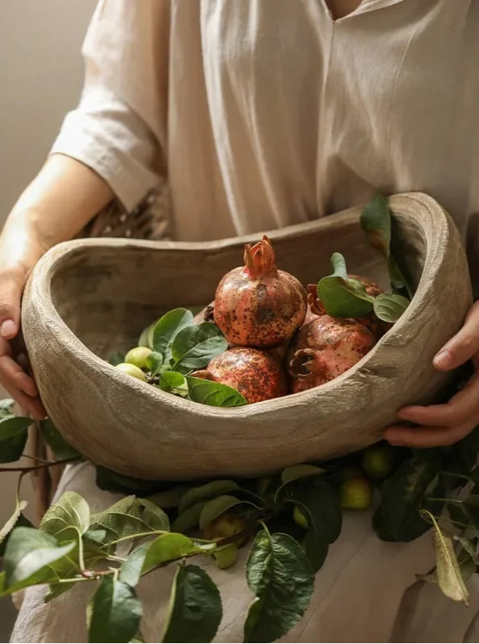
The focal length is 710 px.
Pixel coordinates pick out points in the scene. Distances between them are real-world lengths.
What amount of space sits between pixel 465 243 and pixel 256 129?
0.73 ft

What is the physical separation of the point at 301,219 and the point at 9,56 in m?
0.46

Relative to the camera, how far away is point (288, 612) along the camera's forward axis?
17.0 inches

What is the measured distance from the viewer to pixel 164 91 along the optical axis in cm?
78

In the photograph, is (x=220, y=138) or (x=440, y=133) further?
(x=220, y=138)

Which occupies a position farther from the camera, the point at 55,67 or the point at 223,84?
the point at 55,67

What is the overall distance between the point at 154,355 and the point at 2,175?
0.46 m

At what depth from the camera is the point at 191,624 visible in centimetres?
40

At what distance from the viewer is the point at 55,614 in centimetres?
48

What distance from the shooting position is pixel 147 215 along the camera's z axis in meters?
0.80

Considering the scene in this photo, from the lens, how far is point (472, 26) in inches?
22.4

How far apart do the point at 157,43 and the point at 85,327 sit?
0.31 meters

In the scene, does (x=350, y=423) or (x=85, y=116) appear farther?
(x=85, y=116)

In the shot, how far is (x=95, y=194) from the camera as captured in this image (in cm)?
73

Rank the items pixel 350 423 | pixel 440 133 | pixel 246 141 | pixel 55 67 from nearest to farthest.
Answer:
pixel 350 423, pixel 440 133, pixel 246 141, pixel 55 67

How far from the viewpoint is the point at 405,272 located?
636 millimetres

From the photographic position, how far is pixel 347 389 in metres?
0.48

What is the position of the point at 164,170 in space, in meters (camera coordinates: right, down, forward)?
(-0.09, -0.17, 0.82)

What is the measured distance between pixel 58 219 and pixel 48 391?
0.23 meters

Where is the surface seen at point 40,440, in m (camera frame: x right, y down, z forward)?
(-0.19, 0.11, 0.69)

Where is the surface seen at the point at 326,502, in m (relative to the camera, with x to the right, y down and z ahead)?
(0.06, 0.13, 0.51)

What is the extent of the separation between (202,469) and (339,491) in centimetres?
11

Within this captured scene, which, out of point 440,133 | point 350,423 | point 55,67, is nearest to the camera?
point 350,423
